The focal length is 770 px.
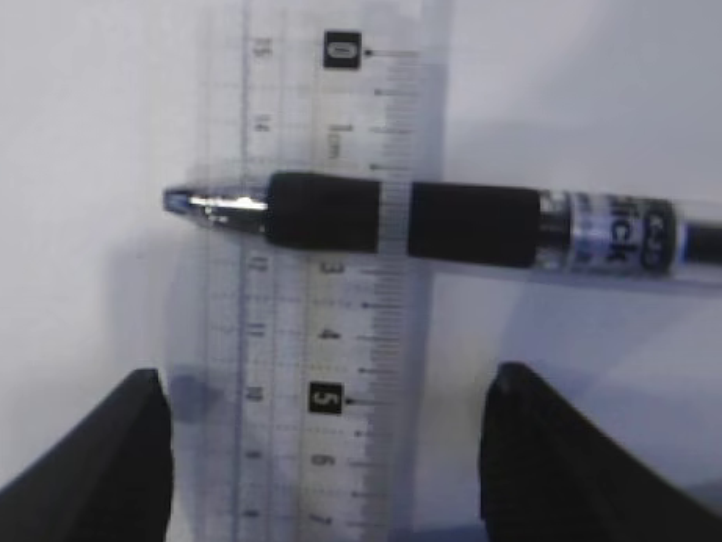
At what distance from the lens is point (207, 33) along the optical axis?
112mm

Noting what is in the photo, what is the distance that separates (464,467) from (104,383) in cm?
6.1

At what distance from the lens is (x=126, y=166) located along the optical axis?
11.7 cm

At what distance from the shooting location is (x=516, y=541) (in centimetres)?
10.4

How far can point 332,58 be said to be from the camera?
0.368ft

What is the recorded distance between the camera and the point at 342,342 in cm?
11.5

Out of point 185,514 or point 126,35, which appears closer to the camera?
point 126,35

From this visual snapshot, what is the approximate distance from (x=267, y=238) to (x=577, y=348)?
2.03 inches

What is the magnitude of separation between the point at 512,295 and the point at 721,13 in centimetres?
5.0

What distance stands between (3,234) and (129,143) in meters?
0.026

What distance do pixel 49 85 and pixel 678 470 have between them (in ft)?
0.380

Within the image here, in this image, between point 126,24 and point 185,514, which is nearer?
point 126,24

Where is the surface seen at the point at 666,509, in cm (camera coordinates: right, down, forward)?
(3.1, 2.4, 8.2)

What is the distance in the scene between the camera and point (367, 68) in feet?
0.369

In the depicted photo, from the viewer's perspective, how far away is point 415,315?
0.123m

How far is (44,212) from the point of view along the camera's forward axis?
12.0cm

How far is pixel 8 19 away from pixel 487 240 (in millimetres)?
78

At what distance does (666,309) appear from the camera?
0.121 m

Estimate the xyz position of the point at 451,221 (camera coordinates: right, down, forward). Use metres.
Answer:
(0.013, -0.007, 0.108)

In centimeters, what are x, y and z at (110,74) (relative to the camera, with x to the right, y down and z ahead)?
(-3.8, -3.0, 11.4)

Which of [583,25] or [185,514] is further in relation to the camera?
[185,514]
